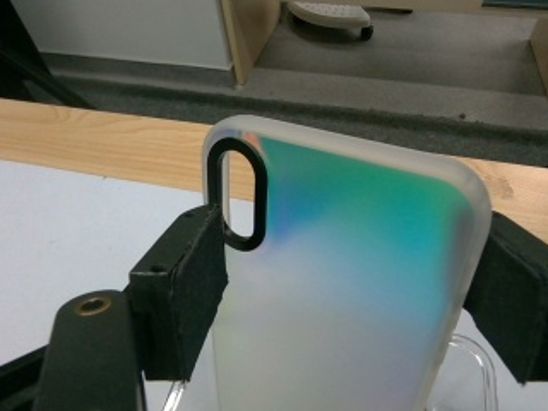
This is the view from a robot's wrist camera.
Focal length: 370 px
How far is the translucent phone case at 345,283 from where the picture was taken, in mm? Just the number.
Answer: 90
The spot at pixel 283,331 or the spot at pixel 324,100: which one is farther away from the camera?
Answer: spot at pixel 324,100
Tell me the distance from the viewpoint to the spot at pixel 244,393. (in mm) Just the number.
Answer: 139
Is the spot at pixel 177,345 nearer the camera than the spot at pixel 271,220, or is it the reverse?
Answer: spot at pixel 177,345
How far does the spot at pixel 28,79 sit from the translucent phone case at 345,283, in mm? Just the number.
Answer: 1659
